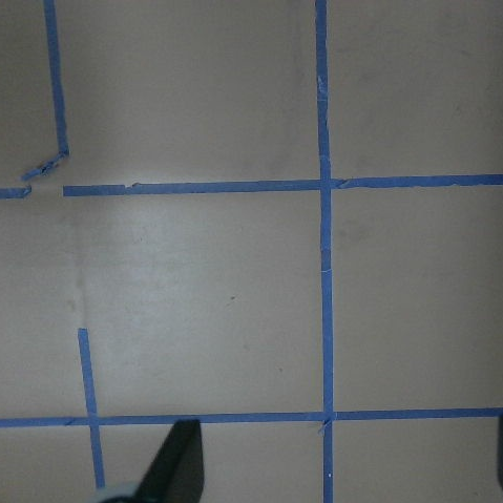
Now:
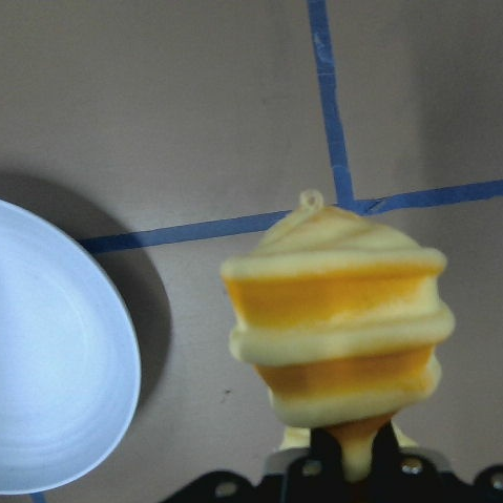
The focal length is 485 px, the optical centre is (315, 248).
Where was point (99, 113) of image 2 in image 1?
[181, 106]
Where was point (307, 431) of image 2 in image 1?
on the gripper
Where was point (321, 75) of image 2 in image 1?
[320, 100]
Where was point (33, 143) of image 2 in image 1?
[136, 119]
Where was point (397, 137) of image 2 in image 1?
[361, 142]
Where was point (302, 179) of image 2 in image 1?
[301, 161]
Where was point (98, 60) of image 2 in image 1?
[187, 74]
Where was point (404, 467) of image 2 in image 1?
on the gripper
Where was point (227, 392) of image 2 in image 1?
[234, 298]
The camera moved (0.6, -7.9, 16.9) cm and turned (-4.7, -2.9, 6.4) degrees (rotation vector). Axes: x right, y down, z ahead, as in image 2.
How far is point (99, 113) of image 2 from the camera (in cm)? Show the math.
Match in image 1: (181, 106)
Lens distortion: small
With the camera's turn undone = (181, 106) rotated by (4.7, 2.9, -6.4) degrees = (187, 79)
Parallax in x = 187 − 99 = 88 px
Pixels from centre = 187 − 315 = -128 px
Depth = (focal length × move right − pixels from centre × move ahead) / parallax = (485 × 0.6 − (-128) × 16.9) / 88 = (291 − (-2163.2)) / 88 = 2454.2 / 88 = 27.9 cm
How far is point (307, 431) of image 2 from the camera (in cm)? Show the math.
Match in image 1: it moves with the camera, so can't triangulate
Depth by eye ≈ 13.6 cm
